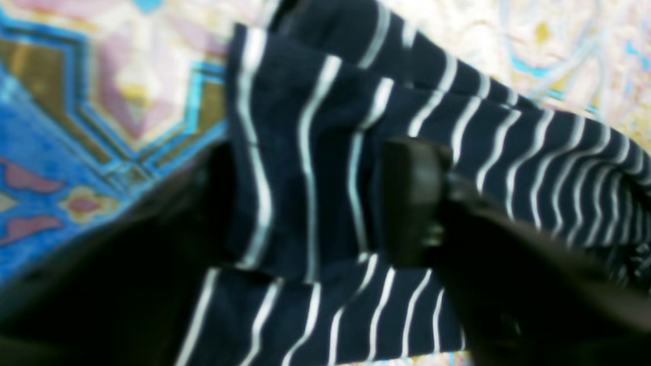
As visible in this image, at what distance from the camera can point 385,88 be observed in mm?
120

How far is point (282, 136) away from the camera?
108mm

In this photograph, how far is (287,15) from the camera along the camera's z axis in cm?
10.3

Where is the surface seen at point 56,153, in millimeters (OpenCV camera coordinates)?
(-80, -9, 91)

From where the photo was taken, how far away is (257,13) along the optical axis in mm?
101

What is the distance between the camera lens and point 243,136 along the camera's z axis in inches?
4.01

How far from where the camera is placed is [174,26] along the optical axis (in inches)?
3.63

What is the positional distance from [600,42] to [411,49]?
0.504ft

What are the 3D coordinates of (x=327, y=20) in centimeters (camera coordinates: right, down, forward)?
(0.1, -5.6, 10.5)

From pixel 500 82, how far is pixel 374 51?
0.274ft

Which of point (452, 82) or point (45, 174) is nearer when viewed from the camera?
point (45, 174)

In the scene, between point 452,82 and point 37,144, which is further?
point 452,82

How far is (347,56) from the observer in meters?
0.111

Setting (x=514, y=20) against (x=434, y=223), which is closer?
(x=434, y=223)

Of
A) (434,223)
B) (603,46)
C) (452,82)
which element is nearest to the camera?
(434,223)

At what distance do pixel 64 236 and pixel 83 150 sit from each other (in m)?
0.030

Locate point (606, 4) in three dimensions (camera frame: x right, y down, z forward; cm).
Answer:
(16.9, -10.7, 18.1)

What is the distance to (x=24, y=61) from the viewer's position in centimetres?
7.9

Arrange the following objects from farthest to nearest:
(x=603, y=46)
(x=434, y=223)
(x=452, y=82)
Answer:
(x=603, y=46) → (x=452, y=82) → (x=434, y=223)

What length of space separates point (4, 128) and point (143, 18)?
0.049 metres

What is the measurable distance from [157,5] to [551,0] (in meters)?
0.188

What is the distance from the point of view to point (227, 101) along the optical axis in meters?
0.102

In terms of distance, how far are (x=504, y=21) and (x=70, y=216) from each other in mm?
201
